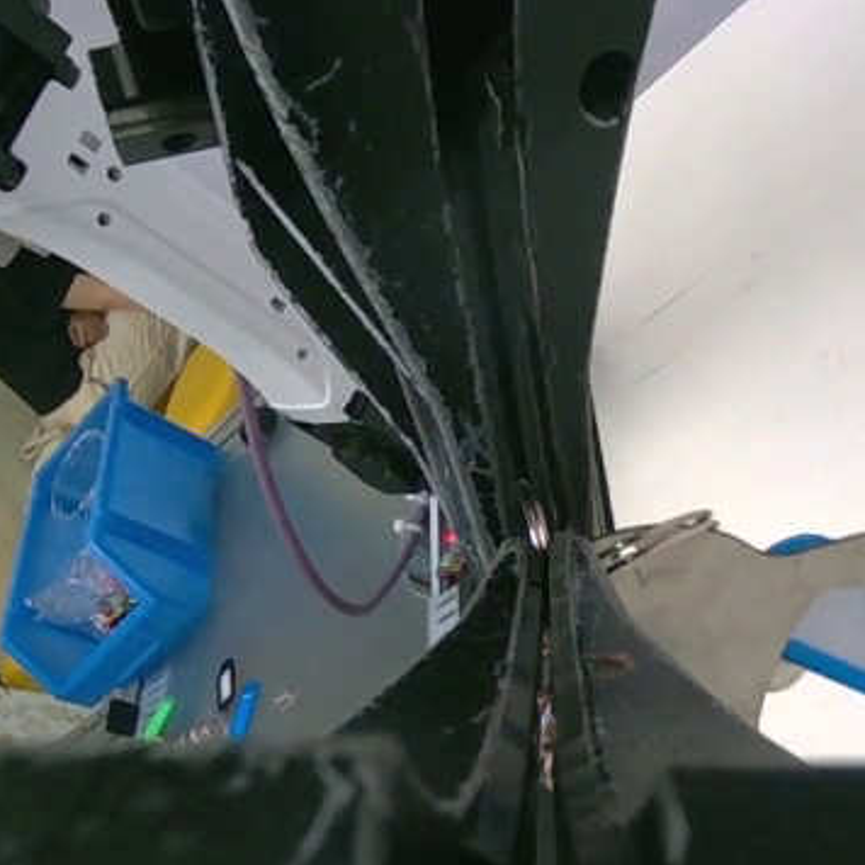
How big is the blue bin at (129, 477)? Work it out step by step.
Physical span ≈ 25.7 cm
Opposite edges: (85, 702), (150, 410)
Apparent span = sqrt((150 - 85)^2 + (702 - 410)^2) = 299 px
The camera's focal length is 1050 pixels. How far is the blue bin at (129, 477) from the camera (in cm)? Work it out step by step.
Distance = focal length * physical span / apparent span = 1050 * 25.7 / 299 = 90.3 cm
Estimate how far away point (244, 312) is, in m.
0.506
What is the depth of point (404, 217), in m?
0.125
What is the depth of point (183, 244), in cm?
47.3
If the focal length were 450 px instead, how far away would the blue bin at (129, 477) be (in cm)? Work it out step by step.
Distance = focal length * physical span / apparent span = 450 * 25.7 / 299 = 38.7 cm
